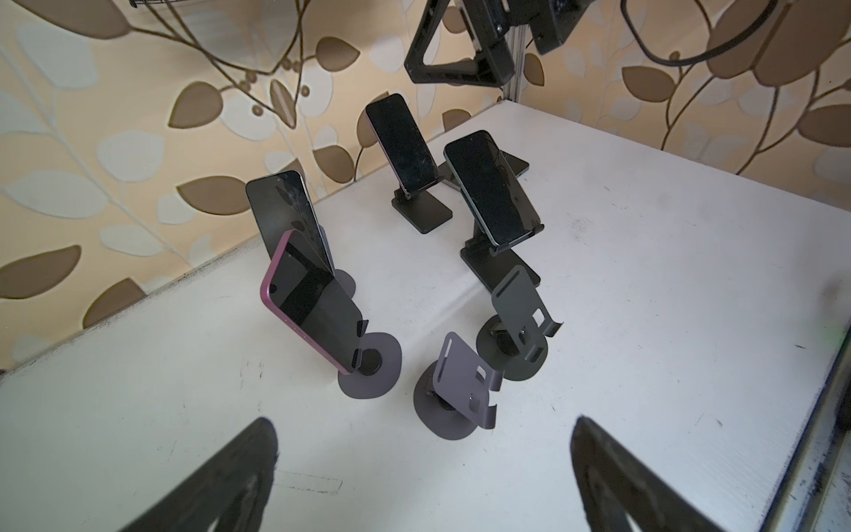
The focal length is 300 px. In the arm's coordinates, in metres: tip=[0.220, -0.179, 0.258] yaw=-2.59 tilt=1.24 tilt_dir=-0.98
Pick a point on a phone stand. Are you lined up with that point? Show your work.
Phone stand: pixel (453, 389)
Spot straight below the gripper: (452, 528)
Gap right in the image ~ 0.011 m
Gap up in the image ~ 0.087 m
Image right, in the arm's axes = (cos(yaw), sin(yaw)) = (cos(-2.59), sin(-2.59)) = (-0.852, -0.524)
Image up, in the arm's axes = (-sin(yaw), cos(yaw)) = (0.524, -0.852)
Move = gap right * image right + gap up * image up = 0.011 * (-0.852, -0.524) + 0.087 * (0.524, -0.852) = (0.036, -0.080) m
Target = tip + move = (0.220, -0.179) + (0.036, -0.080) = (0.256, -0.259) m
Distance to move = sqrt(0.036**2 + (-0.080)**2) = 0.088 m
Lined up (within 0.02 m)? 0.088 >= 0.02, so no
